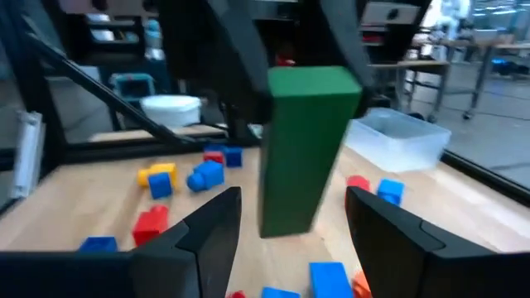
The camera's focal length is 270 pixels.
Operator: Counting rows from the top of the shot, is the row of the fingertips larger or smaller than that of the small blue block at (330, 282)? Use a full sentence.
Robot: The row number is smaller for the fingertips.
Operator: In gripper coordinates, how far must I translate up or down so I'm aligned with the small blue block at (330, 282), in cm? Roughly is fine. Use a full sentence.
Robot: For the arm to point straight at the small blue block at (330, 282), its up/down shift in the gripper's frame is 13 cm down.
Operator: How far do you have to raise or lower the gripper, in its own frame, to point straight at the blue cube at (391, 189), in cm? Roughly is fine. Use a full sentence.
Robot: The up/down offset of the blue cube at (391, 189) from the tool axis, in the end effector's frame, is 12 cm down.
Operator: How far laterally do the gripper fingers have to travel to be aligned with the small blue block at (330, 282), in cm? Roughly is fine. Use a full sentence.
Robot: The TCP must translate sideways to align with the small blue block at (330, 282), by 4 cm to the right.
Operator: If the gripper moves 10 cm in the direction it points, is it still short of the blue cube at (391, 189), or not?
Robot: yes
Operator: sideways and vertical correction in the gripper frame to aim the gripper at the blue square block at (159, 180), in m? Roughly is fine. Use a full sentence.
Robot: Aligning the claw with the blue square block at (159, 180) in the end effector's frame takes 0.17 m to the left and 0.13 m down.
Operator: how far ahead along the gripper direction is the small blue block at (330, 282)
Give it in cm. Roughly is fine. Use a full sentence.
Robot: The forward distance from the fingertips along the gripper's pointing direction to the small blue block at (330, 282) is 8 cm.
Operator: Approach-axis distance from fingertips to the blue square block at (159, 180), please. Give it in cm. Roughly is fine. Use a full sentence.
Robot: Counting only the direction the gripper points, the blue square block at (159, 180) is ahead of the jaw tips by 27 cm.
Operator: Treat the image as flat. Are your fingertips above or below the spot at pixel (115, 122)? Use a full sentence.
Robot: In the image, the fingertips are below the spot at pixel (115, 122).
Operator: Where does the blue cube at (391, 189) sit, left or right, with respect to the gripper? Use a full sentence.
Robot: Relative to my fingers, the blue cube at (391, 189) is on my right.
